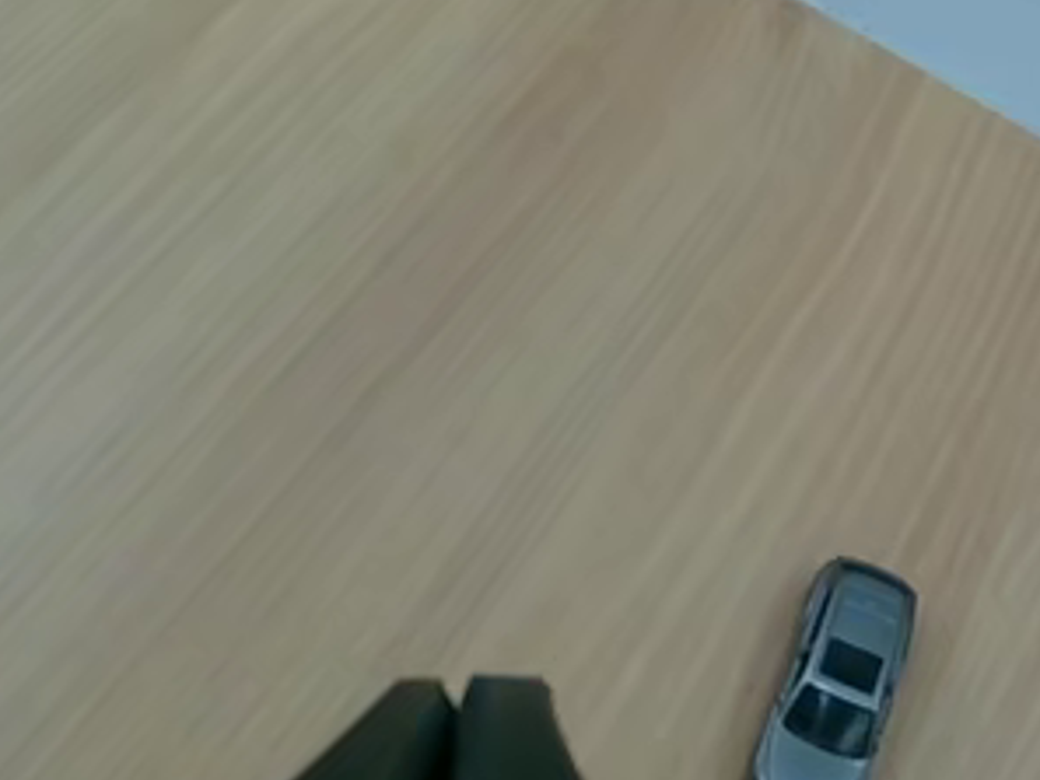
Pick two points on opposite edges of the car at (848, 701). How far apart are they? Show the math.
True size ≈ 2.5 cm
Opposite edges: (786, 680), (889, 715)
Size in the image = √((889 − 786)² + (715 − 680)²) = 109 px
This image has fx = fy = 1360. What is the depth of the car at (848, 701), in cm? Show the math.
Depth = focal length × true size ÷ size in the image = 1360 × 2.5 ÷ 109 = 31.2 cm
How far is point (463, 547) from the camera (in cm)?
33.0
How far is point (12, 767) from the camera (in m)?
0.284
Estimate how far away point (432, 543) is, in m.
0.329
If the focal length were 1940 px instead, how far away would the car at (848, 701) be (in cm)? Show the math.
Depth = focal length × true size ÷ size in the image = 1940 × 2.5 ÷ 109 = 44.5 cm
